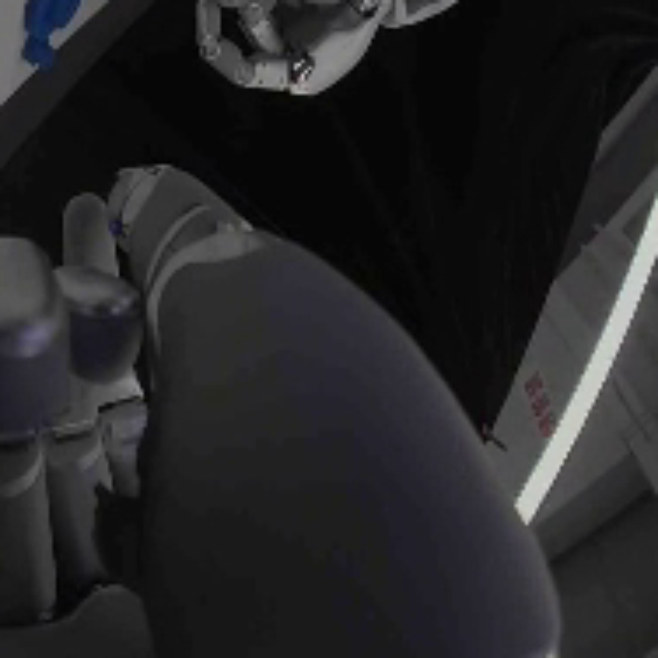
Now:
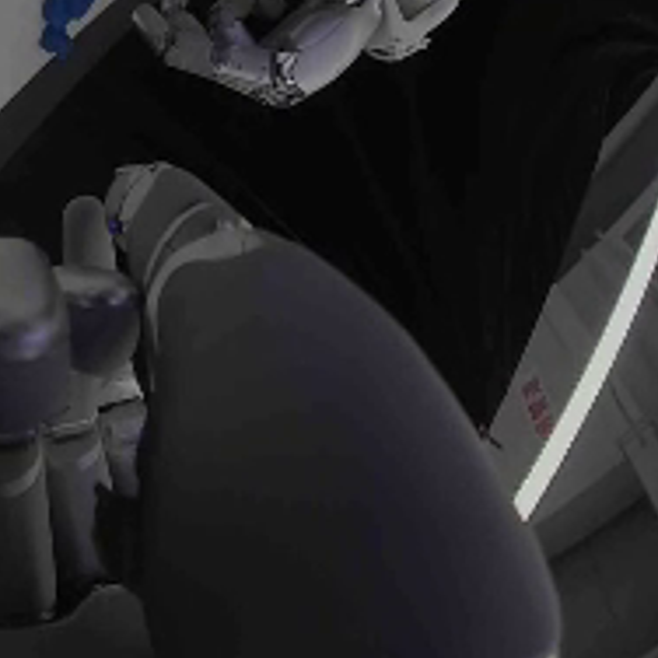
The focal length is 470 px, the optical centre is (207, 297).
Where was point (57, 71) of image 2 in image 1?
[41, 85]
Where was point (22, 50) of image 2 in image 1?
[2, 64]
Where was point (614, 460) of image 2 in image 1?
[618, 455]
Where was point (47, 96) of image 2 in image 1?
[33, 108]
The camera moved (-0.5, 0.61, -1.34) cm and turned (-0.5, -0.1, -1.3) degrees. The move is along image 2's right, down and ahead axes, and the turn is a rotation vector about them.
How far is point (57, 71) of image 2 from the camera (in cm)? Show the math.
In image 1: (41, 85)
Lens distortion: too large to triangulate
Depth ≈ 43.9 cm
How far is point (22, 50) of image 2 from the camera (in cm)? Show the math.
In image 1: (2, 64)
Lens distortion: too large to triangulate
Depth ≈ 31.6 cm
